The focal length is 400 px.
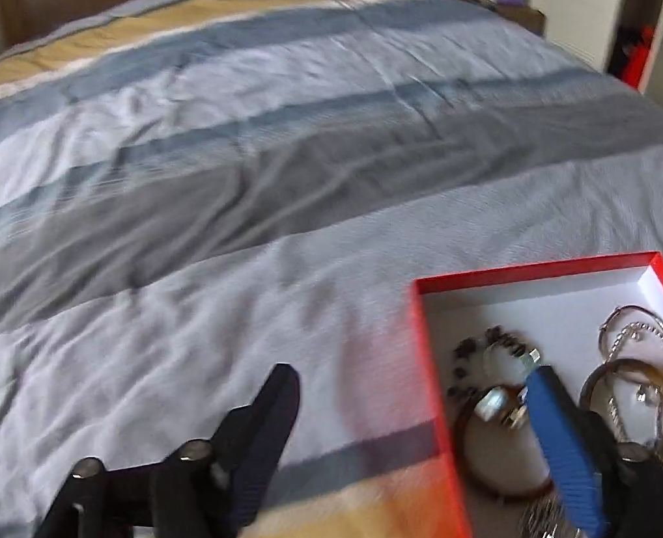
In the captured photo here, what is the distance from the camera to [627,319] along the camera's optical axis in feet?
0.797

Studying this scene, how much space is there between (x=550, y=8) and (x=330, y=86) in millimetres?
1480

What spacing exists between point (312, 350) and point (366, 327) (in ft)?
0.132

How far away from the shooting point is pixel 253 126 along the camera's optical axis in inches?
19.15

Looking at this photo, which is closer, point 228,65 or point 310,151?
point 310,151

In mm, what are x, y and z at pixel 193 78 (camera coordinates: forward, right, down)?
(645, -266, -339)

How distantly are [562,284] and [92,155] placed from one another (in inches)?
23.43

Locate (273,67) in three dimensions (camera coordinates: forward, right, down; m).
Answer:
(0.632, -0.114, -0.346)

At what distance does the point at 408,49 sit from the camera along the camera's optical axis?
0.660 m

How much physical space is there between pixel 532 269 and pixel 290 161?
0.896 feet

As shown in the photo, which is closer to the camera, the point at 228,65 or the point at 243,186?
the point at 243,186

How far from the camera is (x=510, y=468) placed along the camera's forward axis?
19.5 cm

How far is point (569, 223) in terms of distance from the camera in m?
0.309

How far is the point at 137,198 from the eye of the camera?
15.87 inches

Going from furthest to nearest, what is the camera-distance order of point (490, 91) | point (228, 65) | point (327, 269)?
1. point (228, 65)
2. point (490, 91)
3. point (327, 269)

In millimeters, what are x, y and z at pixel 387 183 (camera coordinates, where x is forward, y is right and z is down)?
(372, 52, -82)

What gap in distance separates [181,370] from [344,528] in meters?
0.151

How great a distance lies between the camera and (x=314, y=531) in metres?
0.185

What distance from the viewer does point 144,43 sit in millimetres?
897

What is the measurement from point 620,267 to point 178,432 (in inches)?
13.29

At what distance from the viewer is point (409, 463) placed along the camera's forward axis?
20.6 centimetres

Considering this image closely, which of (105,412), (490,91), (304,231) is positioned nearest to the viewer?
(105,412)

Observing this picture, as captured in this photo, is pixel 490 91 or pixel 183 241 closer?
pixel 183 241
